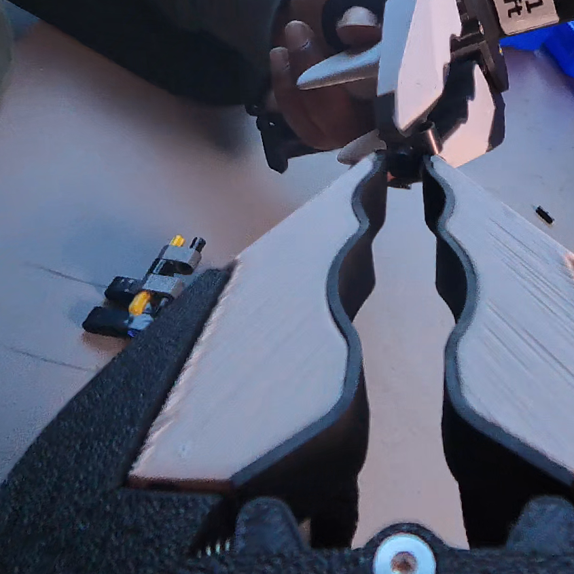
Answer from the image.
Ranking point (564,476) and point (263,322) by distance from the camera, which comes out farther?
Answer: point (263,322)
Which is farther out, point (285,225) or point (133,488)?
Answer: point (285,225)
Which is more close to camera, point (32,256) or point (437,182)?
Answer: point (437,182)
